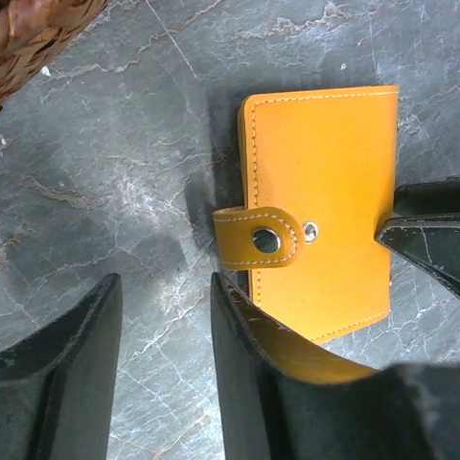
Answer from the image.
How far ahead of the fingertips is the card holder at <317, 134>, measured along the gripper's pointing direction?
4.5 cm
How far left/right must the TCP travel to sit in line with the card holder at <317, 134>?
5.7 cm right
